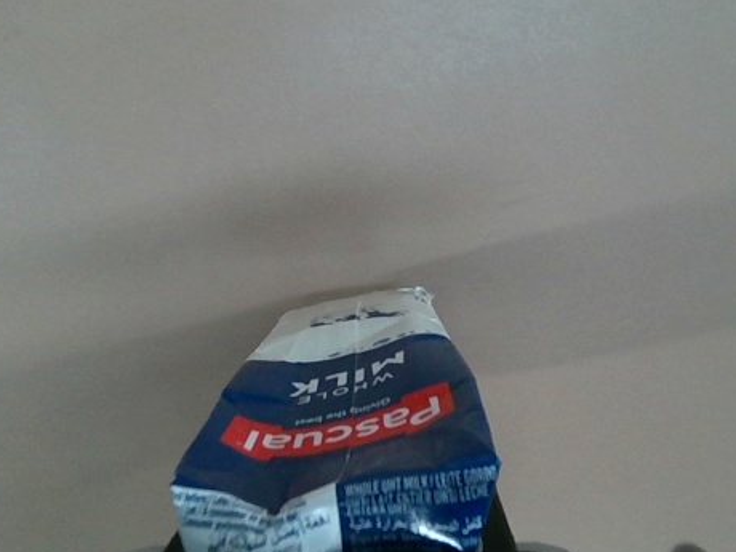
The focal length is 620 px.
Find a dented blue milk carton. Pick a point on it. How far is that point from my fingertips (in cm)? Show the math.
Where the fingertips would meet: pixel (350, 506), depth ≈ 16.4 cm
Dented blue milk carton: pixel (335, 479), depth ≈ 12.3 cm
Ahead = object depth − fingertip depth = 12.3 − 16.4 = -4.1 cm
Right of the fingertips ≈ 0.0 cm
Down from the fingertips ≈ -2.0 cm
Distance = √(ahead² + right² + down²) = √((-4.1)² + 0.0² + (-2.0)²) = 4.6 cm
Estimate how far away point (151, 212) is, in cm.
34.7
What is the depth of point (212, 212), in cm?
34.7
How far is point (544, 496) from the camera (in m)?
0.399
